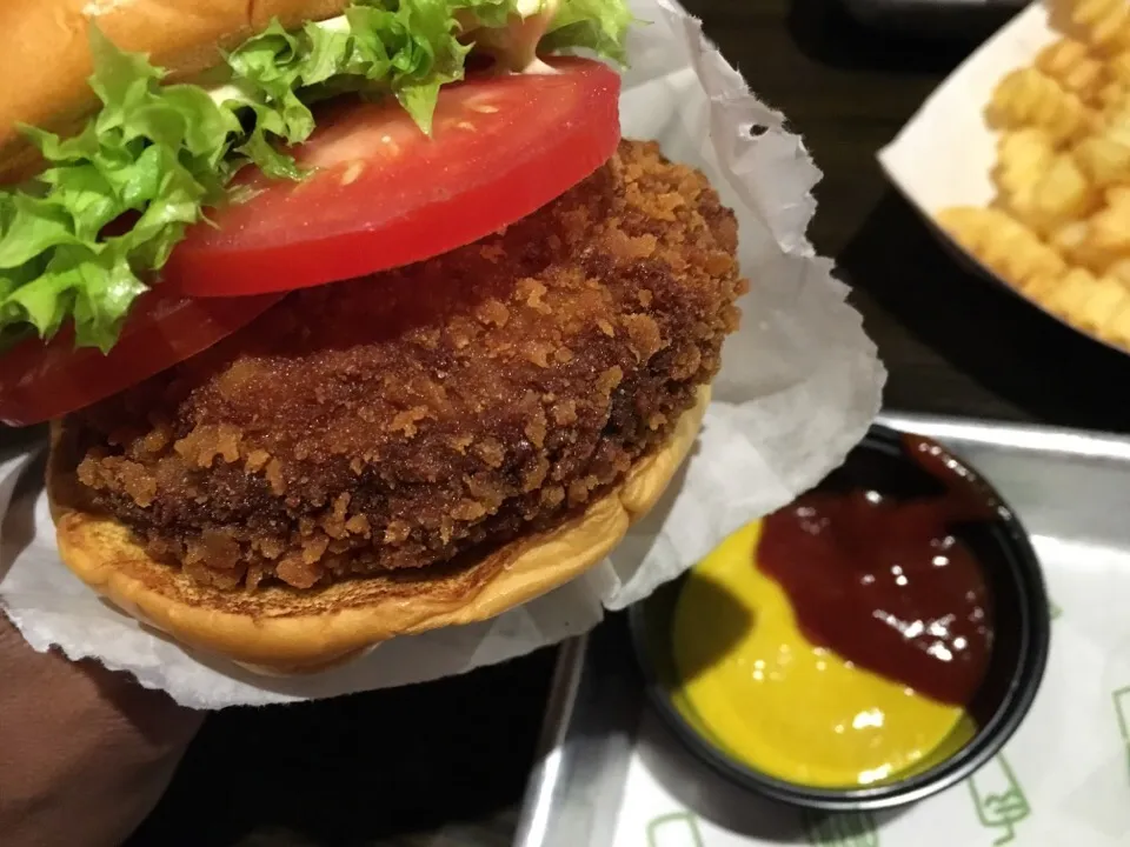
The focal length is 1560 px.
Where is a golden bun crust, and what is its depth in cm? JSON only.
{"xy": [344, 604], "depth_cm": 23.7}
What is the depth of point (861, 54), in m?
0.41
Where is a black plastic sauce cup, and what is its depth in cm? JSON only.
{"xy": [992, 693], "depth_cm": 28.6}
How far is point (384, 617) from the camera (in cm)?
23.6
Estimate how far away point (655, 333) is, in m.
0.24
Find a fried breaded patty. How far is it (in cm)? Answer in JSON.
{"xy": [432, 391], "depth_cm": 23.0}
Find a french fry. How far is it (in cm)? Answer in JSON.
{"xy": [1002, 244], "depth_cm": 33.8}
